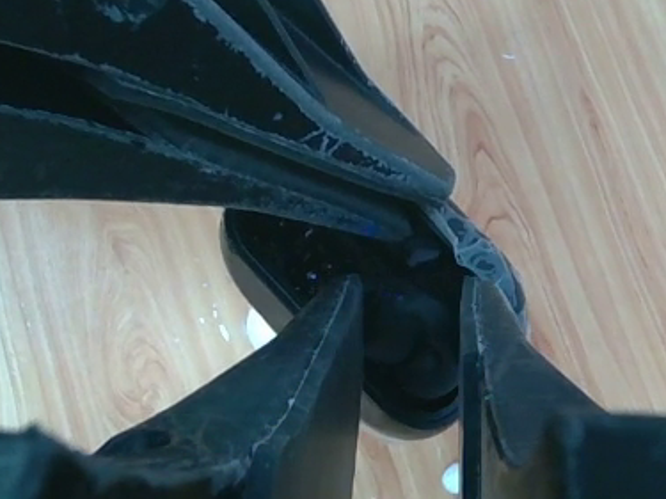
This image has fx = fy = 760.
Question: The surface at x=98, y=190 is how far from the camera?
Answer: ~11.3 cm

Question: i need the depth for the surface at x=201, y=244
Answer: ~42.0 cm

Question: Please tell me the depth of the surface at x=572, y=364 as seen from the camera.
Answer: ~40.3 cm

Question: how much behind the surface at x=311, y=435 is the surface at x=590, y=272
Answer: ~33.2 cm

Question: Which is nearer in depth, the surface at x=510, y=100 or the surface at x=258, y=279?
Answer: the surface at x=258, y=279

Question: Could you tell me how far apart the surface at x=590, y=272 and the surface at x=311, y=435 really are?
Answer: ~36.2 cm

